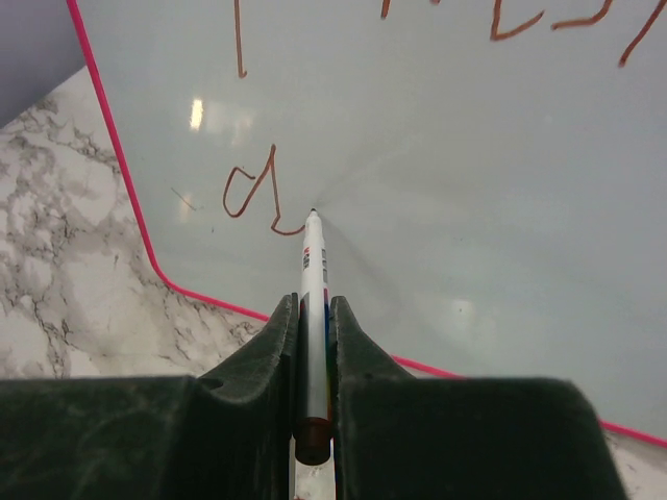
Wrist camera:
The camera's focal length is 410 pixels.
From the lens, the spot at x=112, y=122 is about 0.23 metres away.
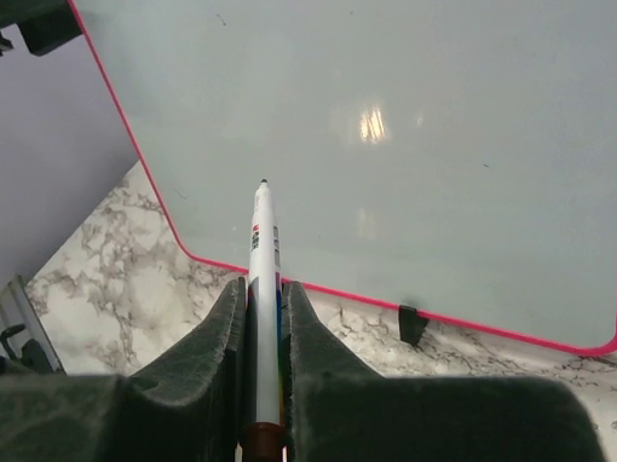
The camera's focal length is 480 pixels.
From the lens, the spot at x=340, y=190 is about 0.36 metres away.
